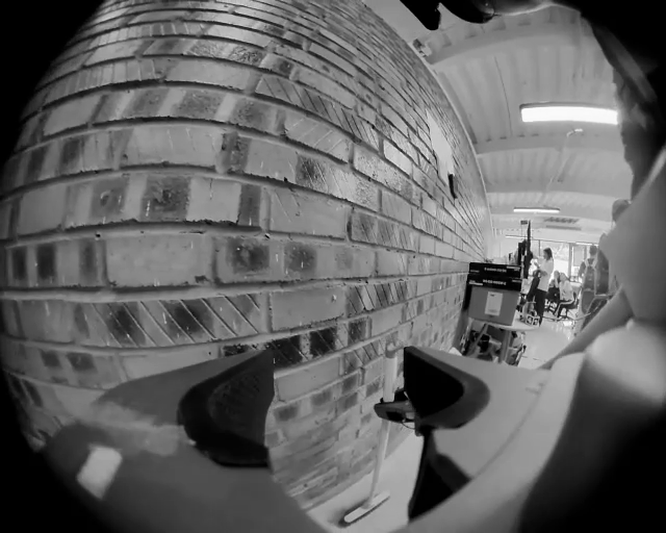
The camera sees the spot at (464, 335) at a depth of 1.210 m.
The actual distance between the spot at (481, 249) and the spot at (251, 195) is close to 2.199 m.
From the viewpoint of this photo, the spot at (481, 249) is 1.445 m away.
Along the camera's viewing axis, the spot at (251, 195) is 0.146 m out.
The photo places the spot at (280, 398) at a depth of 0.187 m.
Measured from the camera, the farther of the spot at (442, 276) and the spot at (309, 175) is the spot at (442, 276).
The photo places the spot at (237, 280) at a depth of 0.149 m.
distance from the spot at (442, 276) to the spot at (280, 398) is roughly 0.607 m
